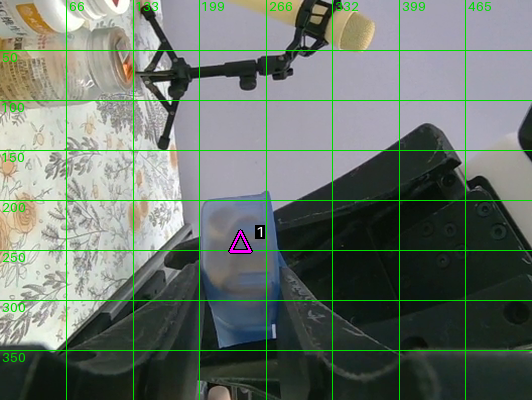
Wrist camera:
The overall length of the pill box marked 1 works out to 5.0 centimetres.
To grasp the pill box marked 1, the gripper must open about 2.3 centimetres.
